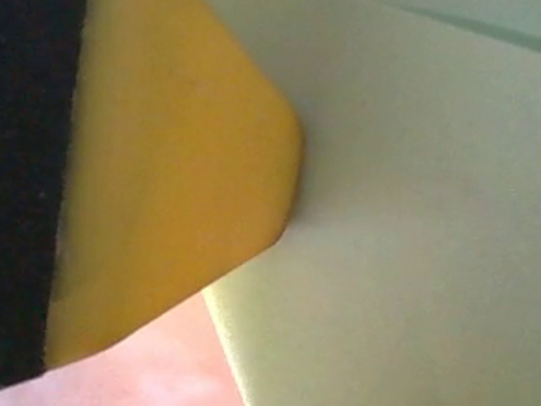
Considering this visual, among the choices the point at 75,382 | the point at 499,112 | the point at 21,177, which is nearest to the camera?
the point at 21,177

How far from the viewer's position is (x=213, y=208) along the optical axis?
73mm

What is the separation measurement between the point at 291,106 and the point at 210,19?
2.1 centimetres

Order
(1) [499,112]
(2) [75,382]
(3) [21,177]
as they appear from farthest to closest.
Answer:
1. (2) [75,382]
2. (1) [499,112]
3. (3) [21,177]

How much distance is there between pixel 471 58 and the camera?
7.7 cm

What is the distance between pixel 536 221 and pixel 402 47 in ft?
0.078

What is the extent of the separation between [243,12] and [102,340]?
49 millimetres

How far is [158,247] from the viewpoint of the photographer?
6.6 cm

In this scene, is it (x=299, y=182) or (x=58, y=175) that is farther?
(x=299, y=182)

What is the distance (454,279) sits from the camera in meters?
0.079

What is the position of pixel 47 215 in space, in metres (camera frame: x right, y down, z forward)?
(-0.017, 0.001, 0.057)

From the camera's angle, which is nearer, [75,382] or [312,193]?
[312,193]

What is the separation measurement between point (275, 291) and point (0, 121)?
0.155 feet

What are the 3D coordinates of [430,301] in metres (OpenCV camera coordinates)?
(0.018, 0.011, 0.080)

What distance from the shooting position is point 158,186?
64 mm

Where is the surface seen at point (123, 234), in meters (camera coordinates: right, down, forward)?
(-0.012, 0.003, 0.061)

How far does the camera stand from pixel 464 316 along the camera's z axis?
0.078 m

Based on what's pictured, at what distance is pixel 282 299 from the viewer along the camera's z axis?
0.303ft

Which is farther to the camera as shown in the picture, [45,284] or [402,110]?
[402,110]

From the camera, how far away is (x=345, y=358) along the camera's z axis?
0.087m

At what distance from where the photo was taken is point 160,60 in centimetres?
6.2

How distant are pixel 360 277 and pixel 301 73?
0.025m
